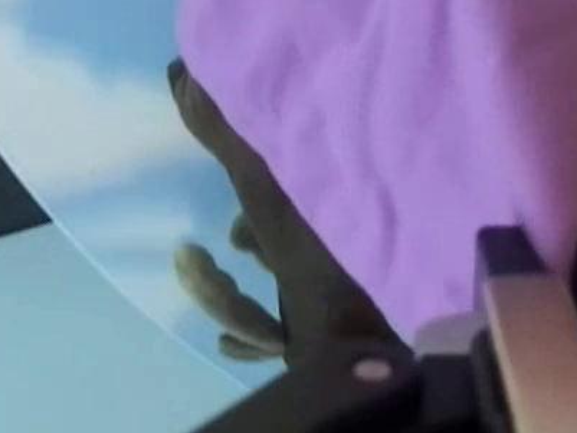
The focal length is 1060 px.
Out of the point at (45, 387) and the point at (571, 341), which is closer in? The point at (571, 341)
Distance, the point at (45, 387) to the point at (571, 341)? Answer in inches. 47.7 in
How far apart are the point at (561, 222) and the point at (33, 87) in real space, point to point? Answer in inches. 12.2 in
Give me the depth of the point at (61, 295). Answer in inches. 56.6 in
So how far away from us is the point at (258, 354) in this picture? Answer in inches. 17.4 in
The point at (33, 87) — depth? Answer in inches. 16.7 in
